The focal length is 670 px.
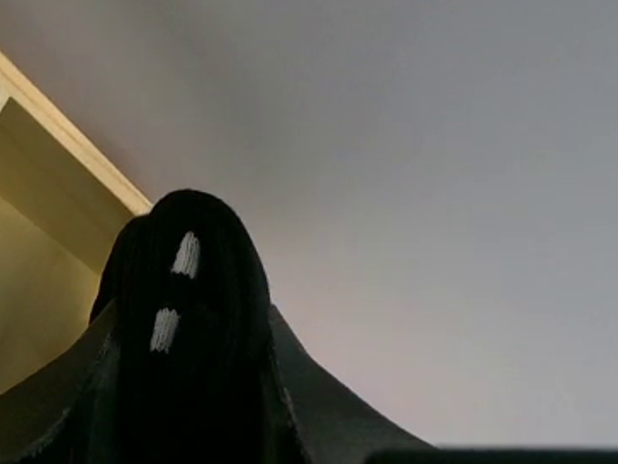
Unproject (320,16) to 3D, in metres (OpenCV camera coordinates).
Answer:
(0.002, -0.042, 0.129)

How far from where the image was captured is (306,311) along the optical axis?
25.0 cm

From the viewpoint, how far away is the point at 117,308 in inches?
5.01

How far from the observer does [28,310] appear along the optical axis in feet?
0.658

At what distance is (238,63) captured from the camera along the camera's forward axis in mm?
145

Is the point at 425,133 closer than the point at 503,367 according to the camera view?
Yes

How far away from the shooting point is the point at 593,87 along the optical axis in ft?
0.427

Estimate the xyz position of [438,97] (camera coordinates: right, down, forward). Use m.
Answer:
(0.026, -0.027, 0.140)

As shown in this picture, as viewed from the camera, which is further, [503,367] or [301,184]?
[503,367]

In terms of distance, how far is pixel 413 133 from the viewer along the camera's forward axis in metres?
0.152

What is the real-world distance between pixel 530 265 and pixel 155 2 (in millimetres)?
117

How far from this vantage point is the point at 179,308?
120 millimetres

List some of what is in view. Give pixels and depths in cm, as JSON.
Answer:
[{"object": "rolled black sock", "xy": [187, 418], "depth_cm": 10.9}]

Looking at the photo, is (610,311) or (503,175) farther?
(610,311)

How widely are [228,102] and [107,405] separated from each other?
87 millimetres

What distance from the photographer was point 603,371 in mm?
226

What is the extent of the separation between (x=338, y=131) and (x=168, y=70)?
0.042 m

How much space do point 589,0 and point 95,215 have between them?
13.3cm
